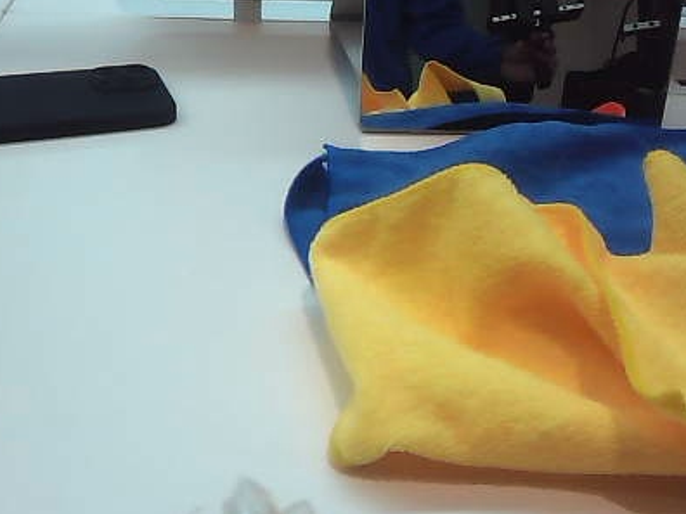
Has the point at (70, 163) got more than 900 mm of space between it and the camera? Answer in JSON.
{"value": false}
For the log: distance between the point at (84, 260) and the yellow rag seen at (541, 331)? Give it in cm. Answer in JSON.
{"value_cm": 21}
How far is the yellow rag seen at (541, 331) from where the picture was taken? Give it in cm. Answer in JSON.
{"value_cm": 30}
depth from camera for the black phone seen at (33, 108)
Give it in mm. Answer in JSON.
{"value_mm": 468}
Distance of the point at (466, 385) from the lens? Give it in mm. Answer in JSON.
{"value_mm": 266}
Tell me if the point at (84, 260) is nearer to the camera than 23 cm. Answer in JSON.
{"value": false}
